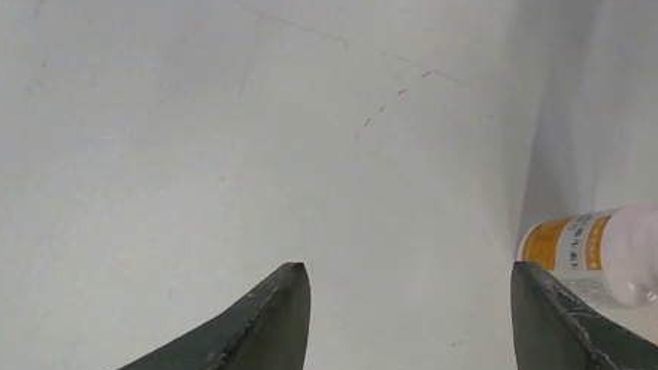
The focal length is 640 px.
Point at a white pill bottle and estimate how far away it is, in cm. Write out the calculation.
Location: (636, 257)
Endpoints: (627, 206), (627, 306)
Size in pixels = 306 - 206 = 100 px
Actual size ~ 4.5 cm
Depth = focal length * actual size / size in pixels = 640 * 4.5 / 100 = 28.8 cm
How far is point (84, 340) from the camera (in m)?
0.266
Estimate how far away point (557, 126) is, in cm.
38.5
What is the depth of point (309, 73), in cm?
32.4
